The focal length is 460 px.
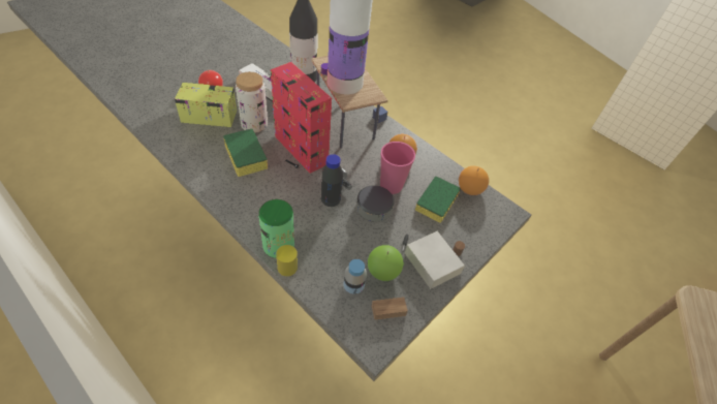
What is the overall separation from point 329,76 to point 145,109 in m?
0.51

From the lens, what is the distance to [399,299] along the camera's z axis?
909 mm

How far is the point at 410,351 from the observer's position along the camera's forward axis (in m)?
1.54

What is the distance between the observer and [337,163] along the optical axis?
969 mm

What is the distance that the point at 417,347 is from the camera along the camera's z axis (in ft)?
5.10

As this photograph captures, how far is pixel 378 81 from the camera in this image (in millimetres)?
2457

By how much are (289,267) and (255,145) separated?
1.157ft

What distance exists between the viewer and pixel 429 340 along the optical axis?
61.96 inches

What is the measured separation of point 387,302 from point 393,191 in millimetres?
294

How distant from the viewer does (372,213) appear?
102.3cm

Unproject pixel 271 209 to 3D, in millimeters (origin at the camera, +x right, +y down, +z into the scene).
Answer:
(-169, 14, 894)

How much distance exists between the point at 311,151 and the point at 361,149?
0.17 m

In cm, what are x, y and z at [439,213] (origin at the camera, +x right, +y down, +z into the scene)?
(18.3, 2.5, 104.5)

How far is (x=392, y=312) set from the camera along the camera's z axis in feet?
2.92

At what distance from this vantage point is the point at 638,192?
6.882 feet

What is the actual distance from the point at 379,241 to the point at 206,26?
38.18 inches

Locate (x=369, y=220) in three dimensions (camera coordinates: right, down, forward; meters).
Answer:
(0.025, 0.041, 1.044)
